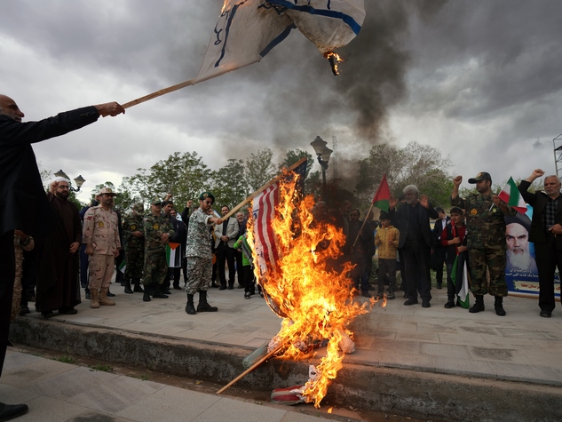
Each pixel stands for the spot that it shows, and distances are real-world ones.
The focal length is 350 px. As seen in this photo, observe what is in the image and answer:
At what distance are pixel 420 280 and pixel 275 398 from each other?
4.28 metres

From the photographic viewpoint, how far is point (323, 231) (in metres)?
4.85

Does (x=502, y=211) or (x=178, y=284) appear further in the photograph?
(x=178, y=284)

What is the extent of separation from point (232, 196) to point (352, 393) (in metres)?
23.4

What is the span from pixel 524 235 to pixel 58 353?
8.77 metres

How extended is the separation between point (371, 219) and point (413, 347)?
5.46 m

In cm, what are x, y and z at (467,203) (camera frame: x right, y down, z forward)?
(325, -14, 599)

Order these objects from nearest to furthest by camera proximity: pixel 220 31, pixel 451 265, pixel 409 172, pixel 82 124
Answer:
pixel 82 124 < pixel 220 31 < pixel 451 265 < pixel 409 172

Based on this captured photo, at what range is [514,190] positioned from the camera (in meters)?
5.74

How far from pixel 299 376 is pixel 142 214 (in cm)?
671

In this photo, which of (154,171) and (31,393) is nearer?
(31,393)

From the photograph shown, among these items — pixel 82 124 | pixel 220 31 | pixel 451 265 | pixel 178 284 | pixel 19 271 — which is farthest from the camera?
pixel 178 284

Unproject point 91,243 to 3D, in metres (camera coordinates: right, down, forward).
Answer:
(-3.41, 0.59, 6.38)

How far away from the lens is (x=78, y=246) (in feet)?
19.3

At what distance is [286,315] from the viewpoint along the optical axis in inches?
147

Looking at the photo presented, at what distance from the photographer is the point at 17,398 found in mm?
2958

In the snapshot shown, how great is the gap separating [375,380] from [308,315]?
879mm

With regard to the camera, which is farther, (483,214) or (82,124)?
(483,214)

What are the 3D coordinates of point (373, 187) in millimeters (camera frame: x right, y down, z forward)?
(2360, -611, 8836)

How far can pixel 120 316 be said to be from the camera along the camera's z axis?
535cm

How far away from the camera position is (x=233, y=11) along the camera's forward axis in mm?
3941

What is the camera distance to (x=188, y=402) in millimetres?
2905

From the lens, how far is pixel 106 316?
5358 millimetres
